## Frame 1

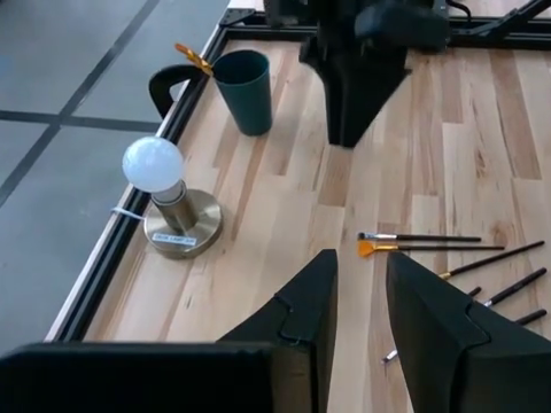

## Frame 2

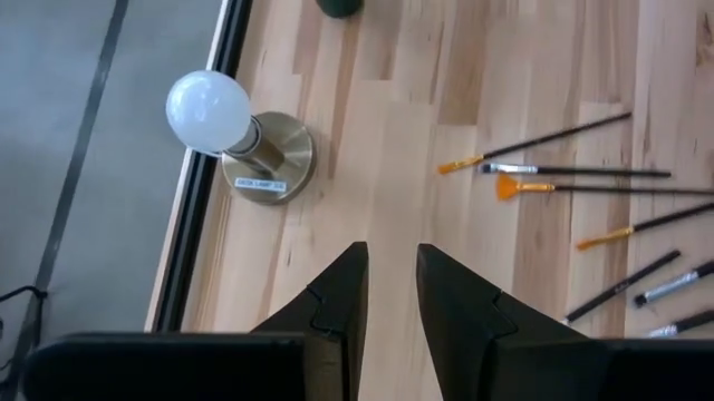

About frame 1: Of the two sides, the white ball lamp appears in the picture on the left.
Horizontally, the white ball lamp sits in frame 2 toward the left.
